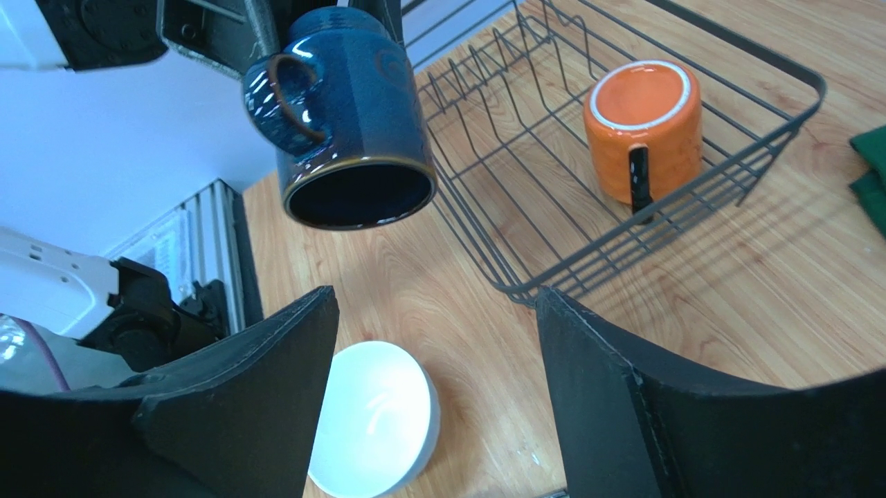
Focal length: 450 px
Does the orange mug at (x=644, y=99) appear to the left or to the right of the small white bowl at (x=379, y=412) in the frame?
right

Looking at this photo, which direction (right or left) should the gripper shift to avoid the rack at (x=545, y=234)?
left

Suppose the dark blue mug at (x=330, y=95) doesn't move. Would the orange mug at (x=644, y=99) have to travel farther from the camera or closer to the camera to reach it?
closer

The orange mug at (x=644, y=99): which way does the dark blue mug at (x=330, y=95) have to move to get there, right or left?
right

